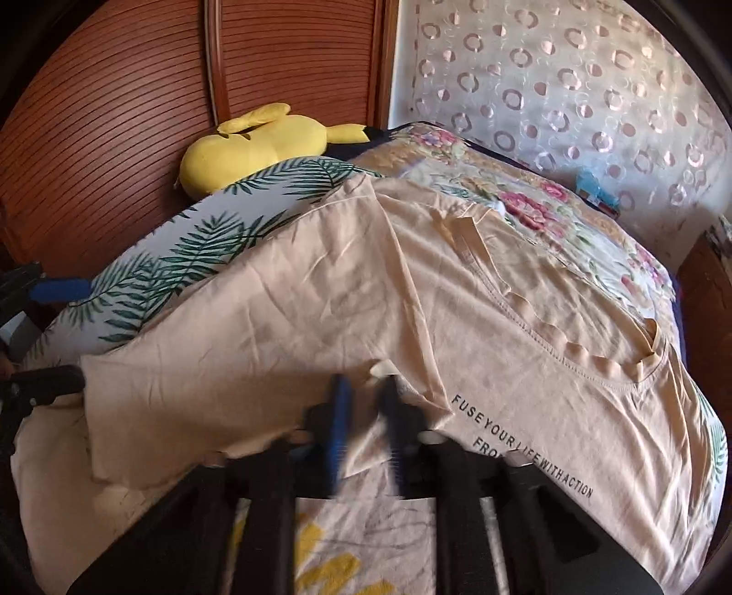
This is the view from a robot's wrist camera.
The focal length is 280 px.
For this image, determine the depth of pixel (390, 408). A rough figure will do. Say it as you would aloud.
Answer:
Nine centimetres.
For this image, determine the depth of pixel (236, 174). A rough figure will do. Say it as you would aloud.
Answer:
Forty-eight centimetres.
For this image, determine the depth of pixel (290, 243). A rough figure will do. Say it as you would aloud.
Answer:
Sixteen centimetres.
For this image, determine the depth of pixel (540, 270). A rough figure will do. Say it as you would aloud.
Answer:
Seventeen centimetres.
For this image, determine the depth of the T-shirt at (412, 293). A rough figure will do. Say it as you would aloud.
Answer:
Fourteen centimetres.
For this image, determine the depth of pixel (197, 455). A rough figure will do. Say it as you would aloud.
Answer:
Nine centimetres.
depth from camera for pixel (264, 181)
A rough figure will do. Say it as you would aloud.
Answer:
Twenty-four centimetres.
